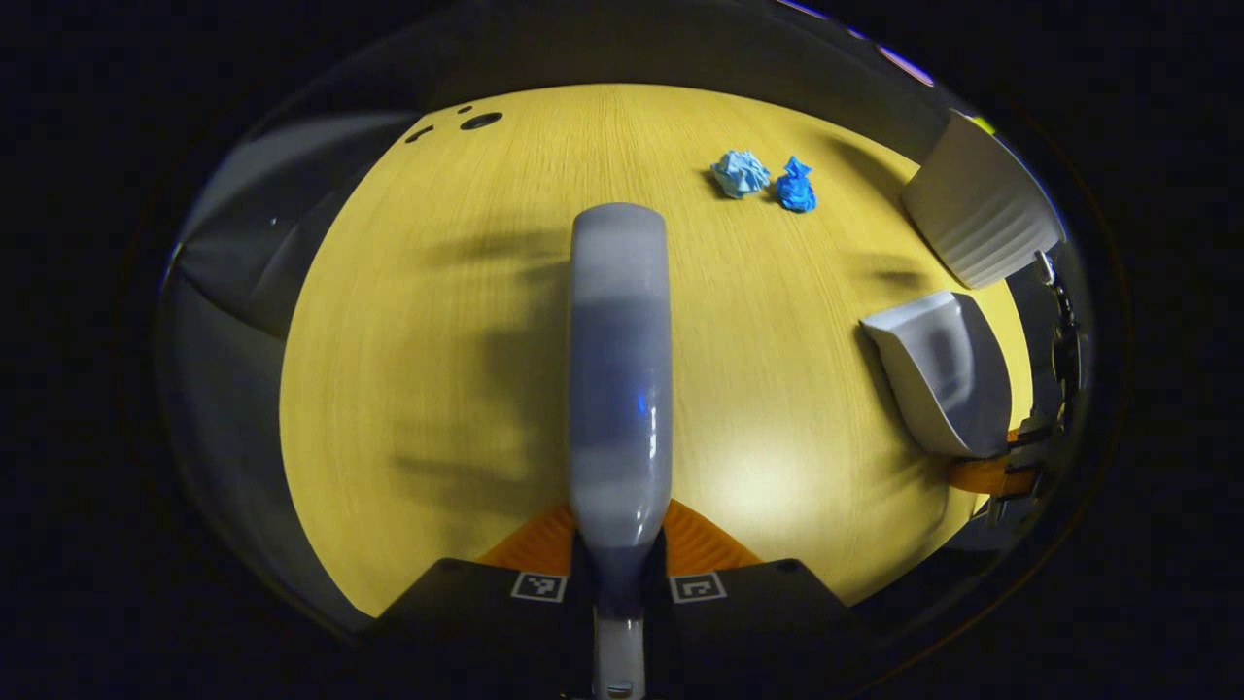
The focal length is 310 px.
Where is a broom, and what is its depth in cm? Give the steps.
Location: (620, 369)
Endpoints: (570, 451), (672, 451)
Size in the image = 672 − 570 = 102 px
Physical size ≈ 3.6 cm
Depth = focal length × physical size / size in the image = 310 × 3.6 / 102 = 10.9 cm
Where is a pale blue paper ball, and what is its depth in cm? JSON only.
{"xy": [741, 173], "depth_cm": 17.5}
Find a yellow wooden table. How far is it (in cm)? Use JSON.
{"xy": [447, 340], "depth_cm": 16.8}
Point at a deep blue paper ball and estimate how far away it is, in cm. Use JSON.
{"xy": [796, 187], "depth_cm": 18.6}
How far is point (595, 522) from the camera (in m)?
0.09
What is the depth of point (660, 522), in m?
0.10
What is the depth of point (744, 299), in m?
0.18
